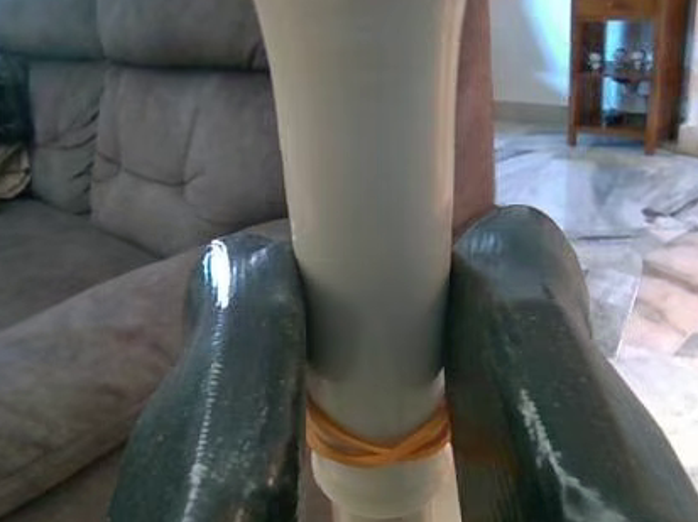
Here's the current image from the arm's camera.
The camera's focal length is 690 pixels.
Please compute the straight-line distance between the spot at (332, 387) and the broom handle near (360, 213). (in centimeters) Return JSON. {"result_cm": 2.8}
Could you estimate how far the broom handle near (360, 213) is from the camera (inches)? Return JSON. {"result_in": 3.2}
